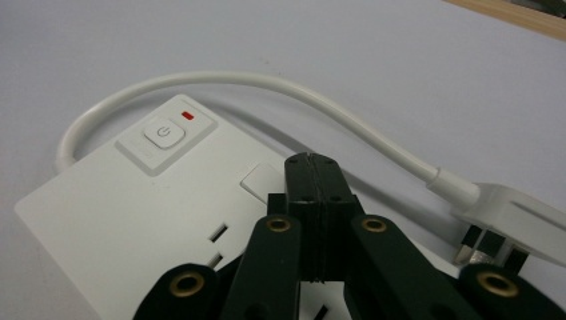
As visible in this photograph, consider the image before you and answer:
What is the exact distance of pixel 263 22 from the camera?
236mm

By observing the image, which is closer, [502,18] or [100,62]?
[100,62]

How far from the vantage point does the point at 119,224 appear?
106 millimetres

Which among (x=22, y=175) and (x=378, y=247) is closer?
(x=378, y=247)

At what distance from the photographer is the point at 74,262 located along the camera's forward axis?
98 mm

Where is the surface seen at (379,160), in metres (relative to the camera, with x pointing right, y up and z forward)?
(0.052, -0.001, 0.155)

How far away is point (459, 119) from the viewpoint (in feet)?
0.58

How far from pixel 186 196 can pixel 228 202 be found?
0.02 m

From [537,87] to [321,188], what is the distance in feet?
0.67

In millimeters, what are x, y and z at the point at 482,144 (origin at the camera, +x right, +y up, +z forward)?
(114, 9, 164)

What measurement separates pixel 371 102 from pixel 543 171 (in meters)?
0.10

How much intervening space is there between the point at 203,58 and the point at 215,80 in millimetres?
57

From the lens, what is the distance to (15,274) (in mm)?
118

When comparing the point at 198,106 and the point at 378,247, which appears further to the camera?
the point at 198,106

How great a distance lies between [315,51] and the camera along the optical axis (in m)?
0.21

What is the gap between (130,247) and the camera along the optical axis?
101 mm

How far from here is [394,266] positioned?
5.6 centimetres

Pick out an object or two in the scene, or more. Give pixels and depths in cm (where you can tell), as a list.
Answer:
- red indicator (187, 116): 13.5 cm
- short looped white cord (266, 82)
- square power button (162, 134): 12.8 cm
